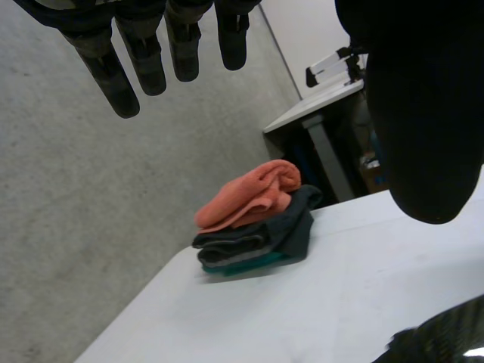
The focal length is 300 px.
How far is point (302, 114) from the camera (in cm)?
164.2
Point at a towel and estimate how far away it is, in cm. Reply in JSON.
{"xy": [254, 197], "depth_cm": 52.7}
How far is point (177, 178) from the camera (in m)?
1.01
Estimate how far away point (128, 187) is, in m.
0.84
